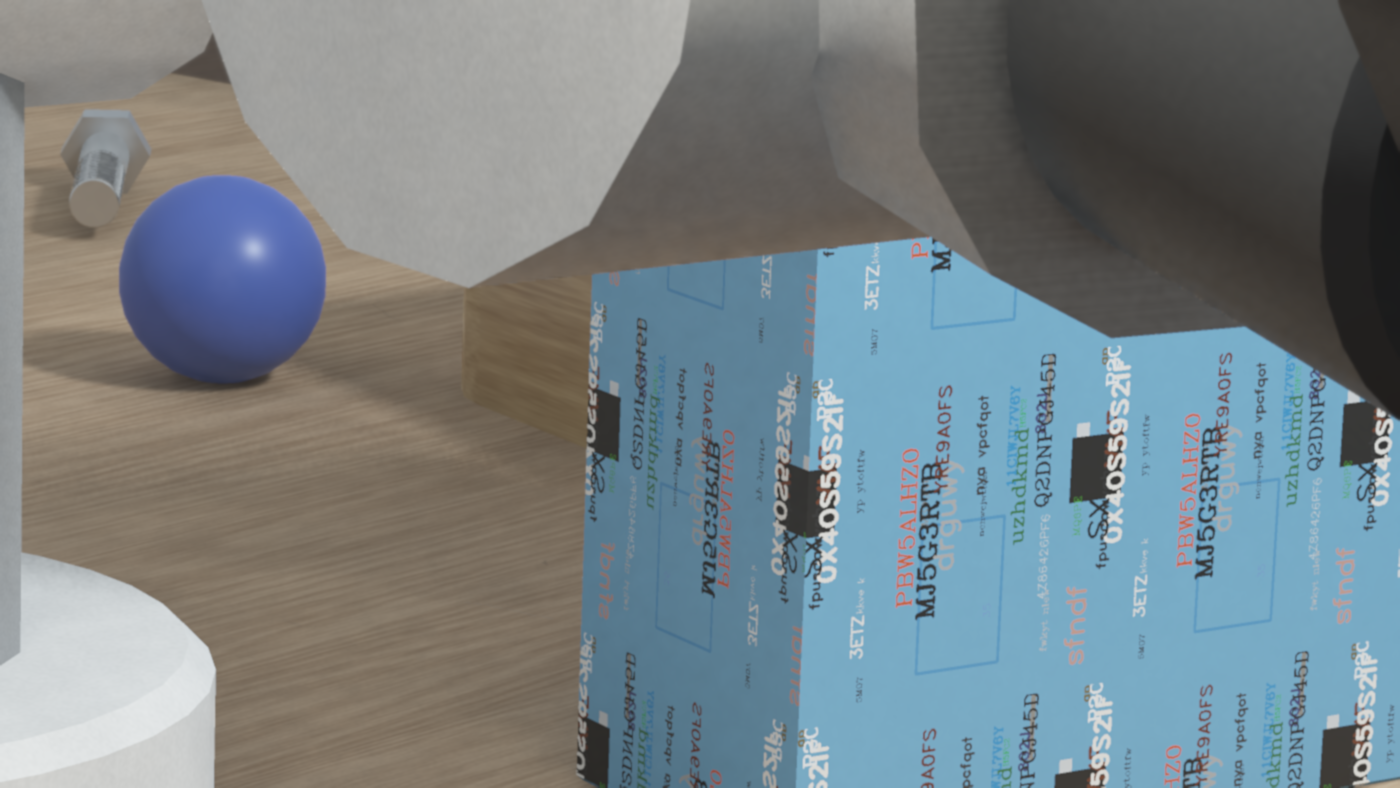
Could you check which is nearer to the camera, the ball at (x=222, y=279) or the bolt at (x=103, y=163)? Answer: The ball
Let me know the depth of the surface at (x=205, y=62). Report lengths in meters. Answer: Roughly 6.266 m
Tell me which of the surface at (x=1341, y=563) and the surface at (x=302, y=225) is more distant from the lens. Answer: The surface at (x=302, y=225)
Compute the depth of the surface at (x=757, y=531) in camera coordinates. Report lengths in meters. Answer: Roughly 0.820 m
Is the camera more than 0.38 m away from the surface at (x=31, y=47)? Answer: Yes
